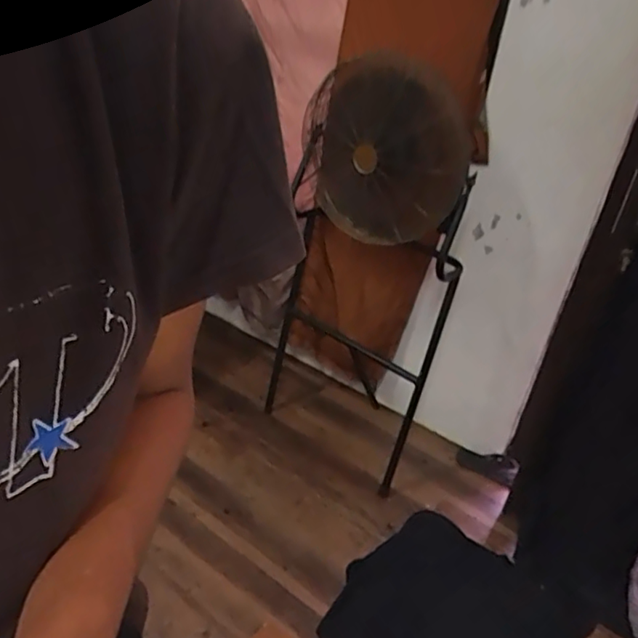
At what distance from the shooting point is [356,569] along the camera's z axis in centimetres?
112.2

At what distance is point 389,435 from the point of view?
6.705ft

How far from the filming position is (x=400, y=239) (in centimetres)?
156.1

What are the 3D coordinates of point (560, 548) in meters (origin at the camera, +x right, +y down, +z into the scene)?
(0.721, 0.686, 1.740)

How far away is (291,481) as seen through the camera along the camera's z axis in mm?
1917

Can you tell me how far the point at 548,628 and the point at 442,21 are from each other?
4.102 ft

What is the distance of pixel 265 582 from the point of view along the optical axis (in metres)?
1.590

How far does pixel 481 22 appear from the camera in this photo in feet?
4.578

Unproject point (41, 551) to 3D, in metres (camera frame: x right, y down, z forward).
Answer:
(-0.129, 0.108, 0.272)

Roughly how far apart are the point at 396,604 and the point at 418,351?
34.19 inches

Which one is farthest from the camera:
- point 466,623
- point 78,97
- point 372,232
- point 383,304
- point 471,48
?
point 383,304

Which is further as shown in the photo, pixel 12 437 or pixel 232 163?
pixel 232 163

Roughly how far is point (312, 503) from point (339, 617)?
0.794 meters

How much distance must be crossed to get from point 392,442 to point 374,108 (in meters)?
1.123

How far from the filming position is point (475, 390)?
6.189 feet

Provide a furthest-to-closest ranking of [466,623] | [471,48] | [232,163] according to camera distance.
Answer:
1. [471,48]
2. [466,623]
3. [232,163]

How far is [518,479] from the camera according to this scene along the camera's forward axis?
1.925m

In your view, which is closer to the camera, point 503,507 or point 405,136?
point 405,136

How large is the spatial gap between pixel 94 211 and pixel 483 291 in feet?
5.381

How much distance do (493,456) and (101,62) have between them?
6.531ft

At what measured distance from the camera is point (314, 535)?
1.750 meters

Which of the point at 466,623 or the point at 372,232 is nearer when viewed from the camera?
the point at 466,623

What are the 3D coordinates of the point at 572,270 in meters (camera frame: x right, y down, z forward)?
(0.691, -0.131, 1.587)
